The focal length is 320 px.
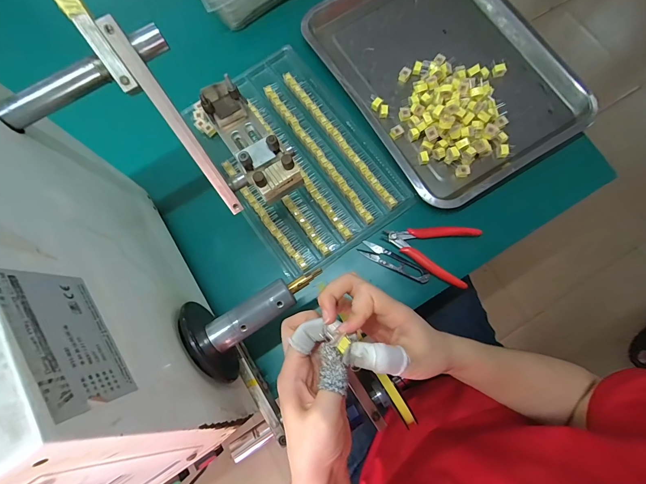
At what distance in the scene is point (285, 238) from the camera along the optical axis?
1.419 ft

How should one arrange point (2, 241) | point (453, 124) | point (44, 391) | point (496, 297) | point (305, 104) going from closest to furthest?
point (44, 391)
point (2, 241)
point (453, 124)
point (305, 104)
point (496, 297)

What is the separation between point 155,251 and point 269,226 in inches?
5.59

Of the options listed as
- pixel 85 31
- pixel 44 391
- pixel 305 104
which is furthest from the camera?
pixel 305 104

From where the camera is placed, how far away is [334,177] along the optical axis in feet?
1.478

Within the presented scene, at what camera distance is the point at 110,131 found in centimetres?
58.3

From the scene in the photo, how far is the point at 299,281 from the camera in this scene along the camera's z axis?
32.1cm

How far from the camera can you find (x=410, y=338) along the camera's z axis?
259 mm

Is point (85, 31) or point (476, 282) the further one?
point (476, 282)

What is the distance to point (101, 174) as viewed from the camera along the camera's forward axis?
1.088ft

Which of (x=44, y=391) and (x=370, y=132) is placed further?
(x=370, y=132)

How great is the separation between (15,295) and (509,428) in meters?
0.408

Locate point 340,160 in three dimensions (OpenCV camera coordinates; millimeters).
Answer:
(26, -118, 466)

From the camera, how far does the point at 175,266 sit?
379 millimetres

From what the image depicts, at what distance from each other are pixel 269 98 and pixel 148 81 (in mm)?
258

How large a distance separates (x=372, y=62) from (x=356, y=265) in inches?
12.33

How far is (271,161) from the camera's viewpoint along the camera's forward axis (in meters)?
0.284

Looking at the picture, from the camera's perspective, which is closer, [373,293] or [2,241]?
[2,241]

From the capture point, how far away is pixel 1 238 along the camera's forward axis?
0.170 m

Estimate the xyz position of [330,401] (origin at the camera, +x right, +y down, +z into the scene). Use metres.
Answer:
(0.006, 0.116, 0.231)

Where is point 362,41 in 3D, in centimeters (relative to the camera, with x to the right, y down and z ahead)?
(6.1, -31.3, 50.8)

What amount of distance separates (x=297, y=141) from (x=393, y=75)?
17.4cm

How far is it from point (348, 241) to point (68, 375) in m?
0.333
